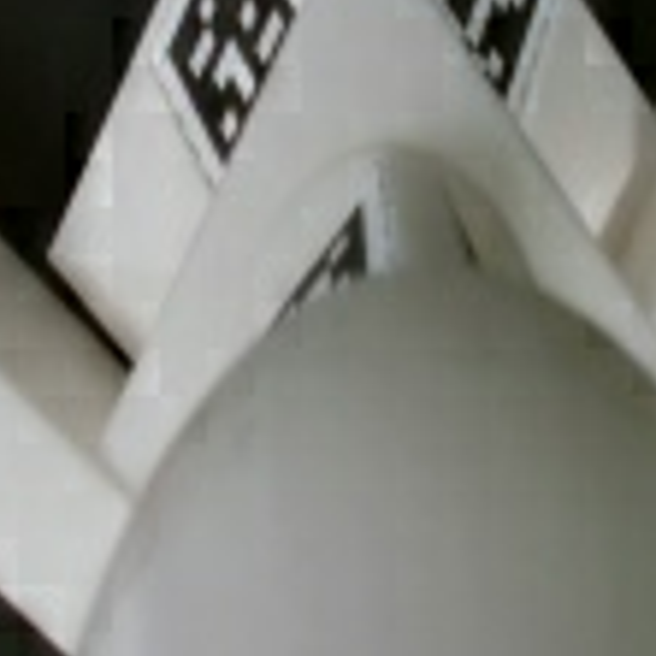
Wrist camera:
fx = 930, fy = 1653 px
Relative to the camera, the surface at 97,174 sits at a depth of 17.8 centimeters.
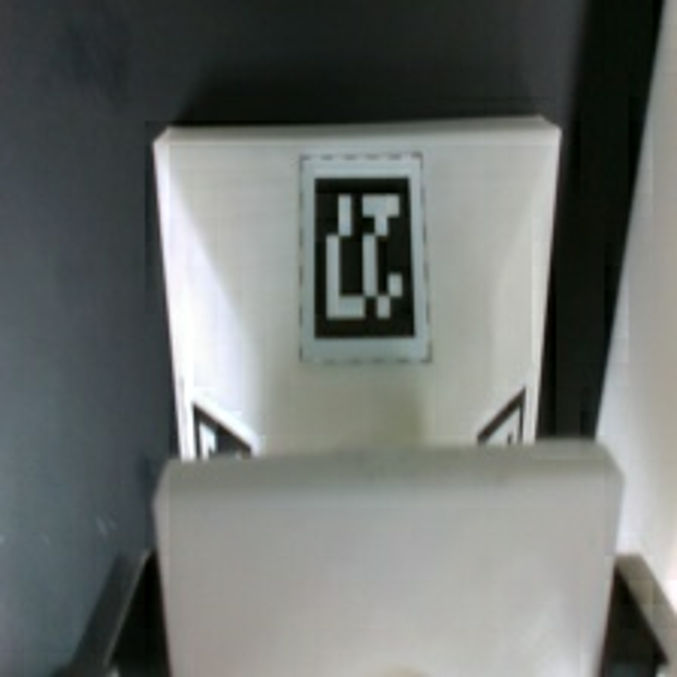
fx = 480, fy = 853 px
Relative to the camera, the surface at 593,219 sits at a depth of 11.7 centimeters.
